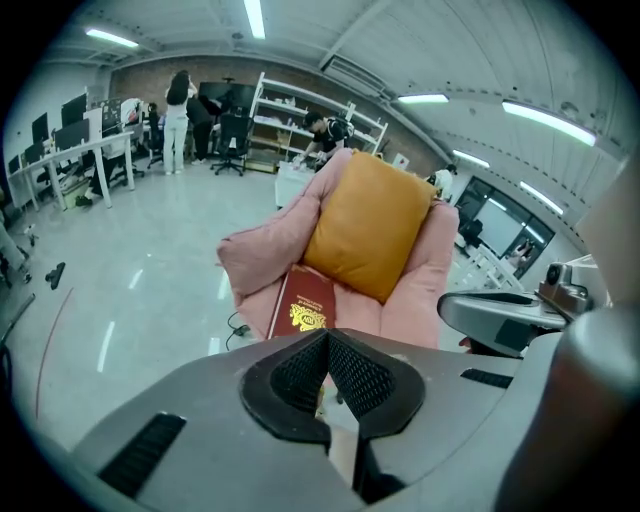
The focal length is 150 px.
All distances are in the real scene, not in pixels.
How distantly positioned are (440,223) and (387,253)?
0.963 ft

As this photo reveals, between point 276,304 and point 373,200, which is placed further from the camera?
point 373,200

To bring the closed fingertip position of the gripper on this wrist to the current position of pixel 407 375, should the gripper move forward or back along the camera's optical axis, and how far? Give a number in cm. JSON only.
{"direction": "back", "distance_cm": 6.1}

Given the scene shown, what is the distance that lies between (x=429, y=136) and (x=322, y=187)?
545.4cm

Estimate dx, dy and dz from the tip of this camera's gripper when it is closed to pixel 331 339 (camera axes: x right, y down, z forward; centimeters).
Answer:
(-0.2, 0.5, -1.1)

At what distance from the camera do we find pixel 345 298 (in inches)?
21.66

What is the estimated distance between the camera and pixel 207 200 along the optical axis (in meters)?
1.42

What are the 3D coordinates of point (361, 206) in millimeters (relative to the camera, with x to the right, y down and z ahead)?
(130, -172, 498)

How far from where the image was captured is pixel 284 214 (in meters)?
0.47

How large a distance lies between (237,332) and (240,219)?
1.13 meters

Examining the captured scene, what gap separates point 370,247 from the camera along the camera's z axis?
49.2cm

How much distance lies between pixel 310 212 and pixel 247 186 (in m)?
2.01

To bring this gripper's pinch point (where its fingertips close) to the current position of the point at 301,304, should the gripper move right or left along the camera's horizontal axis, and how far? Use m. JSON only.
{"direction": "left", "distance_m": 0.067}

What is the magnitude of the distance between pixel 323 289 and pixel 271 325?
19.6cm

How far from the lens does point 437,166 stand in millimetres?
3973

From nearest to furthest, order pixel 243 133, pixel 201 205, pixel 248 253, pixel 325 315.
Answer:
pixel 248 253
pixel 325 315
pixel 201 205
pixel 243 133

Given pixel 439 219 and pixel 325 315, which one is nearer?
pixel 325 315

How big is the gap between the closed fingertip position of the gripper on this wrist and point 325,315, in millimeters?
322

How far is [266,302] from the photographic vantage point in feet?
1.26

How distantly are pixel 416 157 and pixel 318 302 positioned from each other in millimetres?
5281

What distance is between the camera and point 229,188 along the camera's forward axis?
176.9 cm

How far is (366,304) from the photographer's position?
1.707ft

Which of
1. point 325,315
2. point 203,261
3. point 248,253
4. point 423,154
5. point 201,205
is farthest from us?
point 423,154

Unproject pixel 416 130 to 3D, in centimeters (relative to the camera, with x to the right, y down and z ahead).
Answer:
(263.0, -357.5, 314.9)

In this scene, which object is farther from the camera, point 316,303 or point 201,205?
point 201,205

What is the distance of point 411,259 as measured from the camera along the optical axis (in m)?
0.54

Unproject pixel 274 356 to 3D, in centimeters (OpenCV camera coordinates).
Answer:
(-2.7, 5.4, 7.1)
